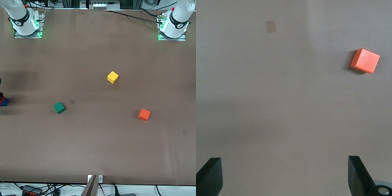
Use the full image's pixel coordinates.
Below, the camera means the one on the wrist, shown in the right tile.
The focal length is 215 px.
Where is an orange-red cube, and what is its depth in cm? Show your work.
Pixel: (364, 61)
Opposite edges: (352, 57), (376, 65)
Apparent size = √((376 - 352)² + (65 - 57)²) = 25 px
Actual size ≈ 6.7 cm
Depth = focal length · actual size / apparent size = 215 · 6.7 / 25 = 57.6 cm
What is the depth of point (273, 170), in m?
0.59
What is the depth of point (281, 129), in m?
0.58
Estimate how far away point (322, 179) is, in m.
0.60
